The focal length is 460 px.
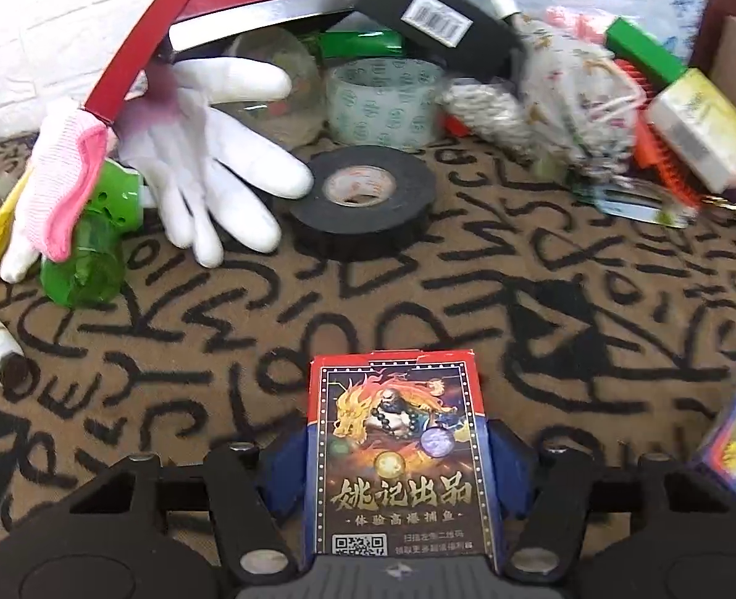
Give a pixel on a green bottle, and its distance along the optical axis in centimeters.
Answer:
(86,263), 18.4 centimeters

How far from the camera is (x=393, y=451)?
11.7 centimetres

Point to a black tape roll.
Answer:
(362,201)

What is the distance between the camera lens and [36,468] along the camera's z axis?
0.14 metres

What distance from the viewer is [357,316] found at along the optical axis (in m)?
0.19

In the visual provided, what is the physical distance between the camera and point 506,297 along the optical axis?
0.634 feet

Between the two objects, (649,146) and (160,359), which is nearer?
(160,359)

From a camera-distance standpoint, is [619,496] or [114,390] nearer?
[619,496]

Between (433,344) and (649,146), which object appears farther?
(649,146)

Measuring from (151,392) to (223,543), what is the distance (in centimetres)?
12.3

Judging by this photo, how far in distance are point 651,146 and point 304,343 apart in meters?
0.21

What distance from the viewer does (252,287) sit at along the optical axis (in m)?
0.20

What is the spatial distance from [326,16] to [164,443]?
26.5 centimetres

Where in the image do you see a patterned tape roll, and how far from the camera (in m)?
[383,101], 0.259 m

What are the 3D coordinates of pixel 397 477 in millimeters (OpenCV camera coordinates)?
(7, 46, 112)

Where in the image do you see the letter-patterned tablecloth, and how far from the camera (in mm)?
[343,318], 191 mm

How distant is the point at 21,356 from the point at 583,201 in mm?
306

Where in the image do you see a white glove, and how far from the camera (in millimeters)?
[220,169], 224 millimeters

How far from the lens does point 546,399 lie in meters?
0.16

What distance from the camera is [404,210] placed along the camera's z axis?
0.21 metres

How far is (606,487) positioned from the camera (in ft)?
0.26

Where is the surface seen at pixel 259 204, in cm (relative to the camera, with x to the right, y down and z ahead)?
(-5.4, -4.7, 21.9)
